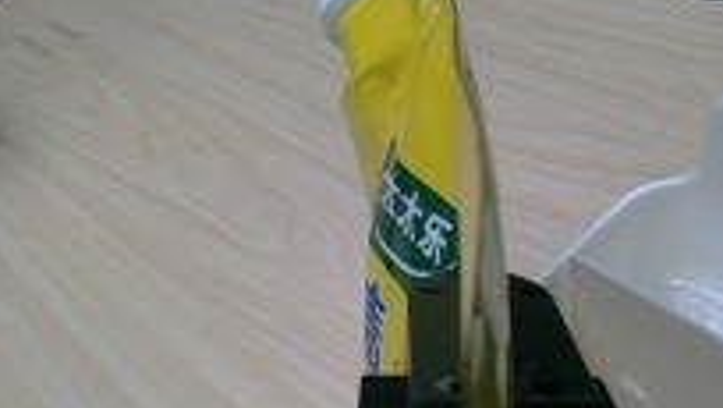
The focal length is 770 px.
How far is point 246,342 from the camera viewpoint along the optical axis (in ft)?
1.129

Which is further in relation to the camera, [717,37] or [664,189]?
[717,37]

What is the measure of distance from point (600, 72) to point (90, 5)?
1.383 feet

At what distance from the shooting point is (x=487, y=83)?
42.7cm

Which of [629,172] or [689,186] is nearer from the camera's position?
[689,186]

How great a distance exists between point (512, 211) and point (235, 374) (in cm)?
14.5

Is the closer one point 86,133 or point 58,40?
point 86,133

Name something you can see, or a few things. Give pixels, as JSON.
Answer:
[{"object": "thin pouch", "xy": [416, 204]}]

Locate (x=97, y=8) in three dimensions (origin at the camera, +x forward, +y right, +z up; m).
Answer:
(0.632, -0.207, 0.152)

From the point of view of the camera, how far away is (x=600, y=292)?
0.258 m

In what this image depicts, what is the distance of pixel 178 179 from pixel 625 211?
0.856ft

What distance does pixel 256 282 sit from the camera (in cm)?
36.8

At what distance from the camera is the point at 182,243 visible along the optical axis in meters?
0.403

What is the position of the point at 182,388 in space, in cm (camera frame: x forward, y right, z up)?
(33.7, -7.8, -8.1)

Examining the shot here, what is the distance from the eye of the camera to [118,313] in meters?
0.380

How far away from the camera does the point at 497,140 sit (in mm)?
392

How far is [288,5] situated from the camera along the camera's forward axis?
21.49 inches

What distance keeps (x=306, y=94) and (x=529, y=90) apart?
13.3cm
